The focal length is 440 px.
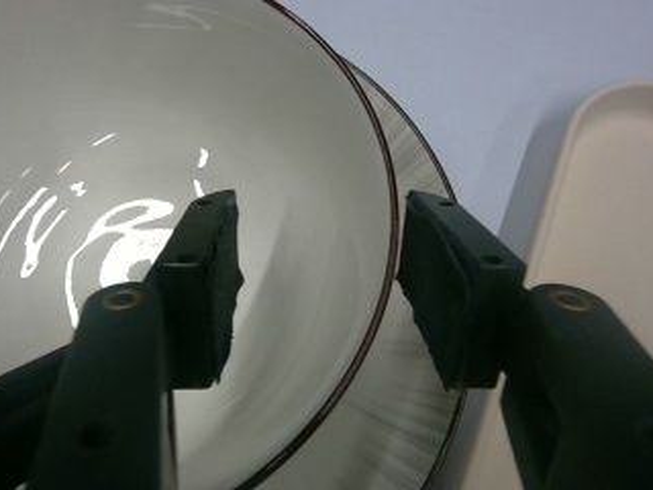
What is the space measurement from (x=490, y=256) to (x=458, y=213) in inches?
0.72

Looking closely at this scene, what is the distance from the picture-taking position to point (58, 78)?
140 millimetres

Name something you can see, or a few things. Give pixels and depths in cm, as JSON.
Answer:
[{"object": "saucer", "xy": [417, 429], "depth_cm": 11.4}, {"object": "bowl", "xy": [64, 131], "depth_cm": 14.5}]

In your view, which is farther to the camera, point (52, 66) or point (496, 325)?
point (52, 66)

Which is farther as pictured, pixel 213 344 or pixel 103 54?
pixel 103 54

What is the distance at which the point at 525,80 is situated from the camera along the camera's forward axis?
185mm

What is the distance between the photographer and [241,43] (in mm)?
140

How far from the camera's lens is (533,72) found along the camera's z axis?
0.19 meters

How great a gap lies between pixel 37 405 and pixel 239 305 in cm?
8.3

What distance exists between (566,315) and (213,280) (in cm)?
6.0

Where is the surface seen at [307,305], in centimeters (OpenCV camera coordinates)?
(-0.6, 1.8, 13.6)

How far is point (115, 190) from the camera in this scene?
15.0cm

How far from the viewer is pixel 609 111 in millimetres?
175

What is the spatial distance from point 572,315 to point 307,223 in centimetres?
8.5

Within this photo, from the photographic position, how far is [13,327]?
0.431ft

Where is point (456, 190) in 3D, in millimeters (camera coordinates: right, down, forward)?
(47, -20, 165)

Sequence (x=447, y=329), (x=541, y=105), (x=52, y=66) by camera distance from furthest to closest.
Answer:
(x=541, y=105) > (x=52, y=66) > (x=447, y=329)

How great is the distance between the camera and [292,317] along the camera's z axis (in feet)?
0.45
